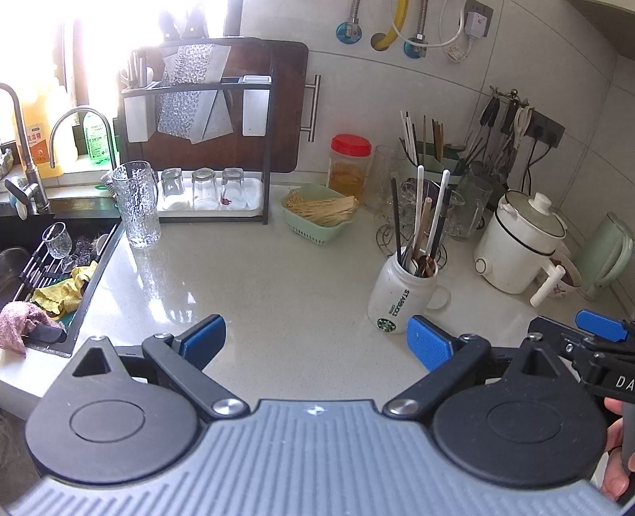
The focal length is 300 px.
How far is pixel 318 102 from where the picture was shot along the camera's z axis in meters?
0.628

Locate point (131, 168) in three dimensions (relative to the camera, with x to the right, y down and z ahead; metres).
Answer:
(-0.356, -0.156, 0.475)

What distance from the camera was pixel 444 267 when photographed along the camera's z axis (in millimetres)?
612

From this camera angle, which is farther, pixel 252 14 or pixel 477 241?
pixel 477 241

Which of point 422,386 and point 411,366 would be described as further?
point 411,366

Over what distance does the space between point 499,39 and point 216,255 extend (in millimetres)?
873

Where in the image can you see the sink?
[43, 255]

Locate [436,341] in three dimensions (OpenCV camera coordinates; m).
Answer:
(0.048, 0.037, 0.110)

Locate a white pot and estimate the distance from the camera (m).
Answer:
(519,246), 0.501 m

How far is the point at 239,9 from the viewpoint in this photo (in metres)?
0.458

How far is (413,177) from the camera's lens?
2.179 feet

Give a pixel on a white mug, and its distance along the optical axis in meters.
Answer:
(401, 296), 0.409 meters

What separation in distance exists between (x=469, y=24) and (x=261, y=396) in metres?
0.855

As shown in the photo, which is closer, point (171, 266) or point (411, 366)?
point (411, 366)

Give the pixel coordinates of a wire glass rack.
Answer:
(385, 239)

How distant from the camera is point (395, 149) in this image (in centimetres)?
68.2

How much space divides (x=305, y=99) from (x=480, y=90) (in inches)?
18.67

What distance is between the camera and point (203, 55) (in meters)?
0.390

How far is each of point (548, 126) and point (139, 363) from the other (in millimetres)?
1108

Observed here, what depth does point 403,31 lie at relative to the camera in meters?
0.515

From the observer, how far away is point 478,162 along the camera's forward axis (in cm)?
74.4

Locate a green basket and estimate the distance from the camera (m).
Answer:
(318, 216), 0.588 m
